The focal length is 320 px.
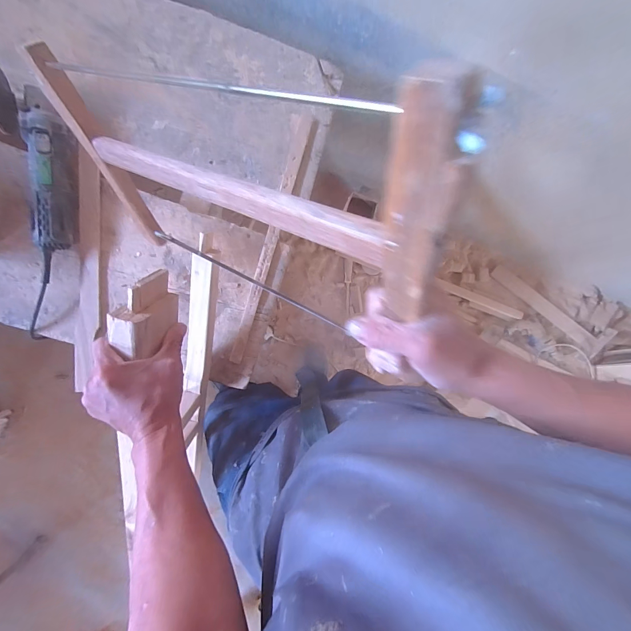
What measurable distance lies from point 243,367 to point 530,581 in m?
0.530

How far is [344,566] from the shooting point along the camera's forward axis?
227 mm

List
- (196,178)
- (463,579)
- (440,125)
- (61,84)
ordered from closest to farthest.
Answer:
(440,125), (463,579), (196,178), (61,84)

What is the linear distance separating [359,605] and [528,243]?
4.963 ft

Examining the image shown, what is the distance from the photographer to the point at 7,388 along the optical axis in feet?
3.874

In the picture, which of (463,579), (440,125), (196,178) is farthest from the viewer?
(196,178)

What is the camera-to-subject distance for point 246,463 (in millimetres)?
508

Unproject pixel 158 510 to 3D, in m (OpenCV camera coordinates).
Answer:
(-0.146, 0.180, 0.301)

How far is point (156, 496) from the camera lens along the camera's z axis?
0.307 meters

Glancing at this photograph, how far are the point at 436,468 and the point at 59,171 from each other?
0.704m

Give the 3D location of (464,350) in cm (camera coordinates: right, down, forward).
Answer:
(11.2, 2.6, 24.3)

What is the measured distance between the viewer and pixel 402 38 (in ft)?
2.066

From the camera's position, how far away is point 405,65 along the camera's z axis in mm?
677

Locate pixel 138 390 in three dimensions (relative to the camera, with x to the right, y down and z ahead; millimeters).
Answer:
(-186, 79, 340)

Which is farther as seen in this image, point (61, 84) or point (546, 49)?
point (546, 49)

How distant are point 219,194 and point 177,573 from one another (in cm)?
32.9

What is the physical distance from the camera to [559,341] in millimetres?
1384

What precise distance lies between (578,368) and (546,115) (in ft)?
3.806

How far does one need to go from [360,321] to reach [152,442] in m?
0.252

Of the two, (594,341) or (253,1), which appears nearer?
(253,1)

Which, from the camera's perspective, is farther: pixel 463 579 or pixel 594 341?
pixel 594 341

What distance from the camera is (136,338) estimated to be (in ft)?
1.135

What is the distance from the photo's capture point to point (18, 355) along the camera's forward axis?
46.75 inches
